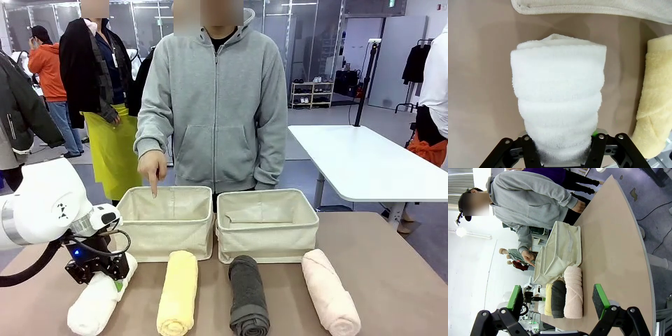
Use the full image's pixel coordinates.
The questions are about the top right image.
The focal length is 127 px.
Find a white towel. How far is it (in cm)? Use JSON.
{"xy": [558, 101], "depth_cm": 8.2}
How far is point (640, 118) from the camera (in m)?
0.189
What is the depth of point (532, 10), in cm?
11.5
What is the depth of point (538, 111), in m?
0.084
